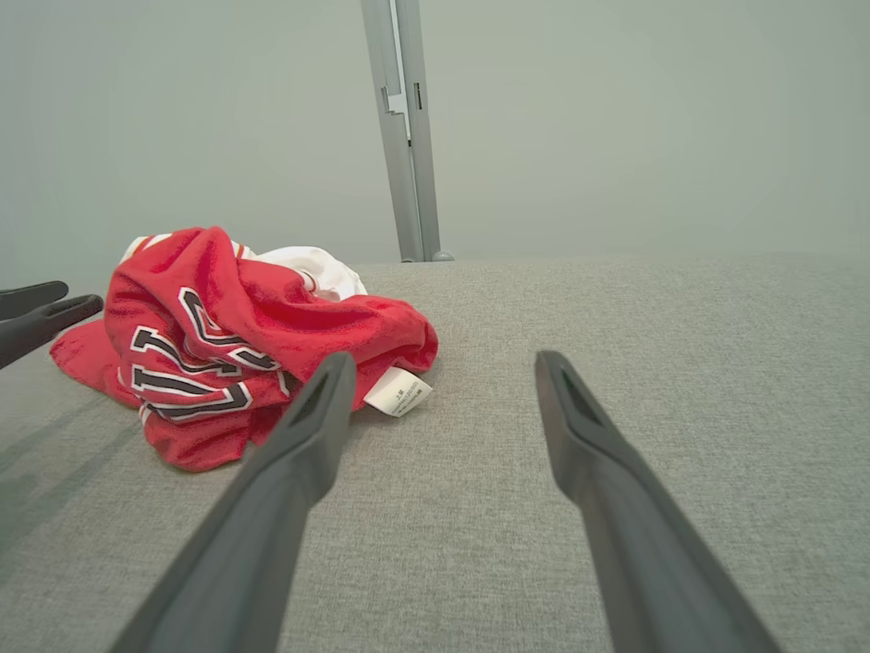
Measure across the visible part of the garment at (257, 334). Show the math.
True size ≈ 17.1 cm
Edge pixels: (161, 457), (323, 251)
Size in pixels = √((323 - 161)² + (457 - 251)²) = 262 px
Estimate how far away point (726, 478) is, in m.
0.211
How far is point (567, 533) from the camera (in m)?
0.196
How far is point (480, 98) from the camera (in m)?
0.649
